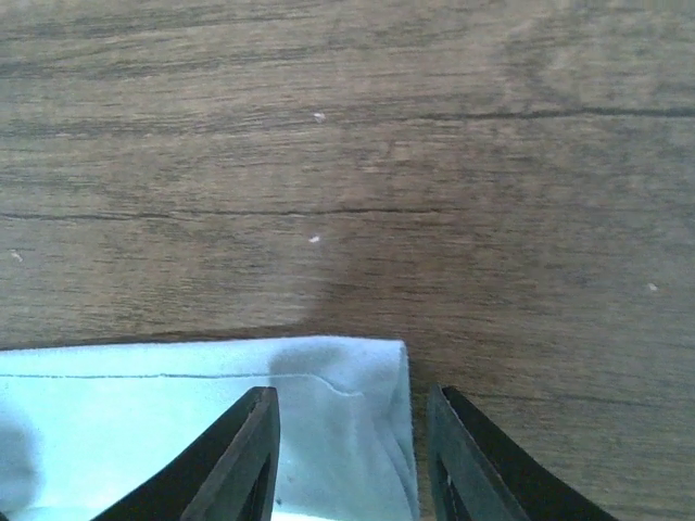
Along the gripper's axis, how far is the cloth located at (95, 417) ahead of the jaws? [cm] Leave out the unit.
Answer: 1.2
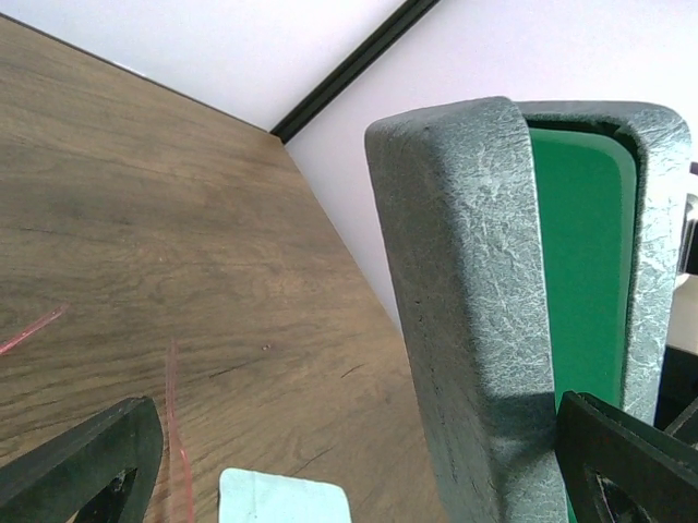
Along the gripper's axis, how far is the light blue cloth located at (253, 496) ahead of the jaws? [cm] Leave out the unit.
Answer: 14.3
